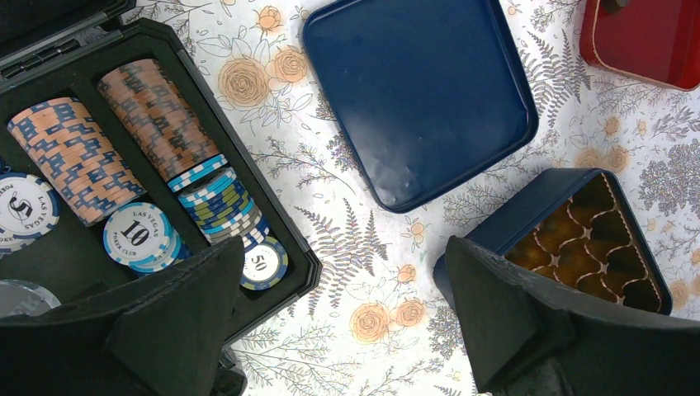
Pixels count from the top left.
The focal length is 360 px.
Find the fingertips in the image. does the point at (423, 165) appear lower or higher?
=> Higher.
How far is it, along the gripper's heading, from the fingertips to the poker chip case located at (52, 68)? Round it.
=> Around 11 centimetres.
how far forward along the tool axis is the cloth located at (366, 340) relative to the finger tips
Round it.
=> Around 3 centimetres.
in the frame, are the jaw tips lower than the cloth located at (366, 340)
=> No.
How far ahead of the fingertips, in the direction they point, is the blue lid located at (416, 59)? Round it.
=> Around 22 centimetres.
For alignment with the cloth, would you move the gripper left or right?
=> Right.
